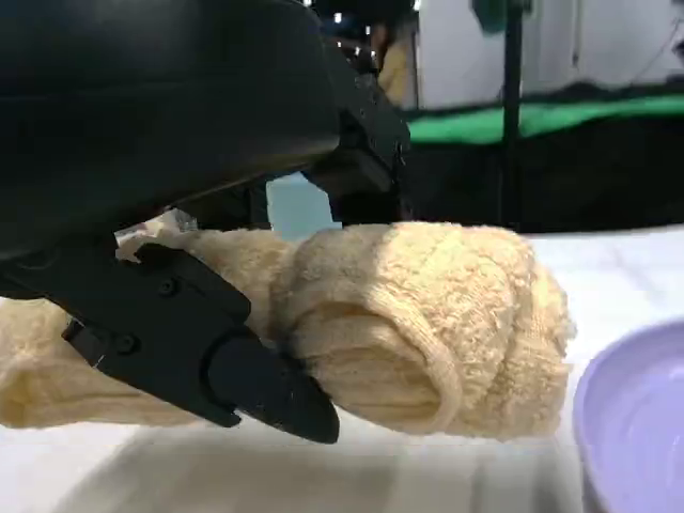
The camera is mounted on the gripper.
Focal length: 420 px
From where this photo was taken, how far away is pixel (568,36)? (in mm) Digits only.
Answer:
1440
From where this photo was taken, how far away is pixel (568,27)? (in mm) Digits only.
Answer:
1429
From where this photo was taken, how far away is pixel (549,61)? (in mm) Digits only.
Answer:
1501
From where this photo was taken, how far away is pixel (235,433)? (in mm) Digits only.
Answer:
194
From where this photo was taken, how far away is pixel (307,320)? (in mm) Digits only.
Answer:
100
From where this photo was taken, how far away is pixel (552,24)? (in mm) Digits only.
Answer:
1452
